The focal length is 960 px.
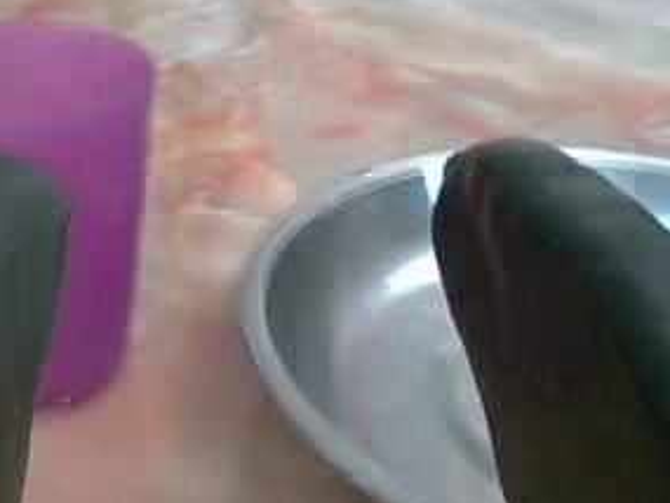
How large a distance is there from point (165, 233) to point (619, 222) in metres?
0.24

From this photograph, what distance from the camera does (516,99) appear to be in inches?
17.07

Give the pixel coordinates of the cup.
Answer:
(95, 208)

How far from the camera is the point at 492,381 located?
0.09 meters

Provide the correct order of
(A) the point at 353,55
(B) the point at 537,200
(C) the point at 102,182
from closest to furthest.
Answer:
(B) the point at 537,200
(C) the point at 102,182
(A) the point at 353,55

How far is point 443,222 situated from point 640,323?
0.04 meters

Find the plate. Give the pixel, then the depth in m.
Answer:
(386, 360), 0.247 m

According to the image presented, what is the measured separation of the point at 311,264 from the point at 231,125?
0.15 m

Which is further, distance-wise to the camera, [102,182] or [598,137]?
[598,137]

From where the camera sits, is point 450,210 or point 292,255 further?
point 292,255

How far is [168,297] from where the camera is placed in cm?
27.2

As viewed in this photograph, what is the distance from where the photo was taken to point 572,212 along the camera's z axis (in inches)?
3.18

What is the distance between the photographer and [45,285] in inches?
3.55

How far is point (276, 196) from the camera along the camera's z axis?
333 mm

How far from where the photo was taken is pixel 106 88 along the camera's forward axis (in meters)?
0.22

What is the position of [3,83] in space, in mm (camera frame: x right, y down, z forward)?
(-84, -42, 231)

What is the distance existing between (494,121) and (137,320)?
20.5 cm

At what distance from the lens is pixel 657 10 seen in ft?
1.90

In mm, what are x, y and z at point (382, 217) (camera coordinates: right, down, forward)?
(13, -10, 278)
